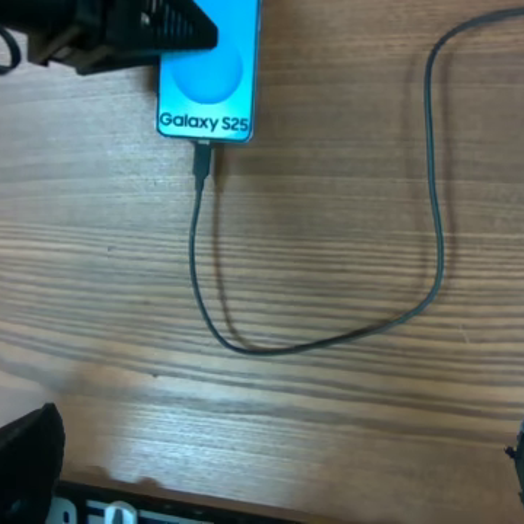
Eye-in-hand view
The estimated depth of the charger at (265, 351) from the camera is 36.2cm.
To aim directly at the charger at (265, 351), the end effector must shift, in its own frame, down.
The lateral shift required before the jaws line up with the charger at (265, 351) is 2.1cm to the left.
